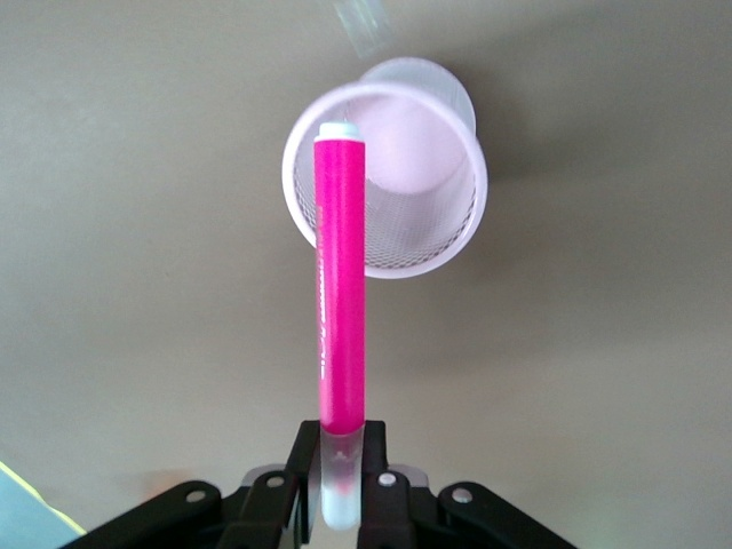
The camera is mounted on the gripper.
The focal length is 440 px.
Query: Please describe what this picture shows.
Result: The picture shows a black gripper holding a bright pink marker in front of a pale, mesh-sided cup on a plain greyish surface, with a piece of clear tape near the top edge and a light blue item with a yellow edge in the lower left corner.
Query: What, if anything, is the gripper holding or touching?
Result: The gripper is holding a bright pink marker by its translucent end.
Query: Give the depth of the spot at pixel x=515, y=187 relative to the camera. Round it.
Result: 27 cm.
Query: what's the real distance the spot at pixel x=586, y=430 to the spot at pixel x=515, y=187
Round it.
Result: 24 cm.
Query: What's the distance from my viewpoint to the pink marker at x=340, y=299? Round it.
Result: 13 cm.
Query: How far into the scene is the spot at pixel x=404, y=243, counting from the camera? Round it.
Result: 24 cm.
